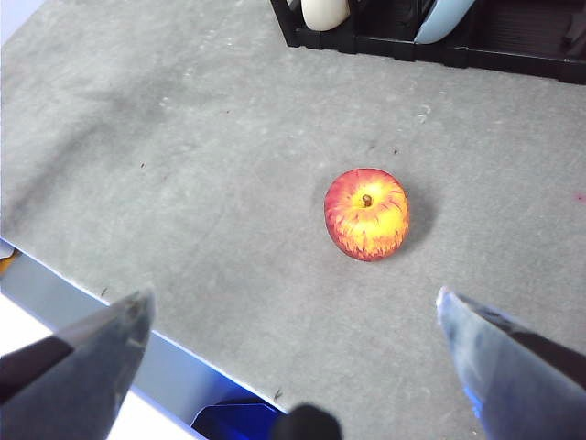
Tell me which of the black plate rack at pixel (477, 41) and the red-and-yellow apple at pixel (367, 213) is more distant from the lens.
the black plate rack
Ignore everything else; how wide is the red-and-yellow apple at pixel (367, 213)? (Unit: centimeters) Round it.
about 7 cm
